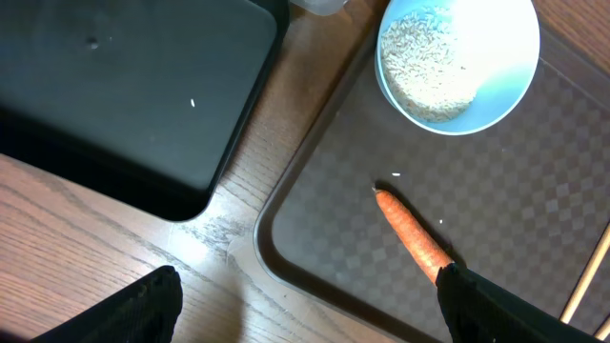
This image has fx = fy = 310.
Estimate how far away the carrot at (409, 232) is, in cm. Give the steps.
Real size ≈ 2.1 cm
Edges: (400, 240), (419, 224)
Size in pixels = √((419 - 400)² + (240 - 224)²) = 25 px
Depth = focal length × real size / size in pixels = 310 × 2.1 / 25 = 26.0 cm
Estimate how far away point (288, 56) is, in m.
0.255
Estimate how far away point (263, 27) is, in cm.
24.8
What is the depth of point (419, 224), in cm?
28.6
